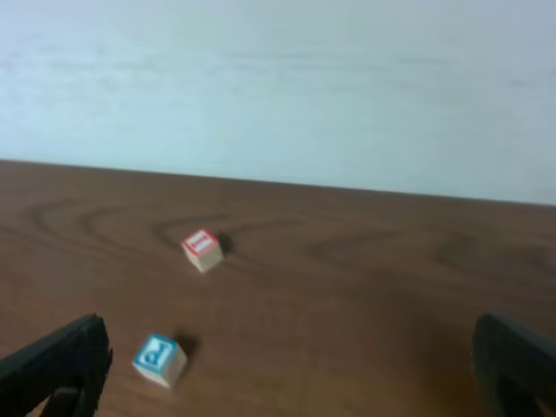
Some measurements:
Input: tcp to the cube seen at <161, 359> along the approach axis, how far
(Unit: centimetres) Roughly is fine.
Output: That'd be 16 centimetres.
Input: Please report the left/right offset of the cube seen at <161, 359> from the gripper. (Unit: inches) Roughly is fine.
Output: Just about 4 inches left.
